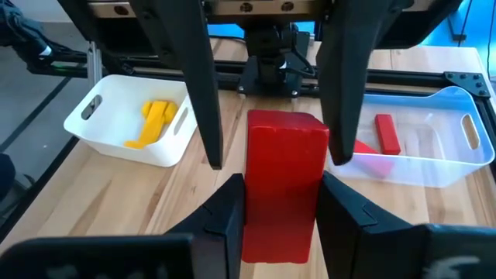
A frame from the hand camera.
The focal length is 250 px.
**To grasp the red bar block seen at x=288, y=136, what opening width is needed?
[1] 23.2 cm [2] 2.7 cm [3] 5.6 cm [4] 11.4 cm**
2

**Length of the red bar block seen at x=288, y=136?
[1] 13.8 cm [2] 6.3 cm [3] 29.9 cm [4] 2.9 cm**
2

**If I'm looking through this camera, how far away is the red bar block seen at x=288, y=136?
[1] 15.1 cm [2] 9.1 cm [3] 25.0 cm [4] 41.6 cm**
2

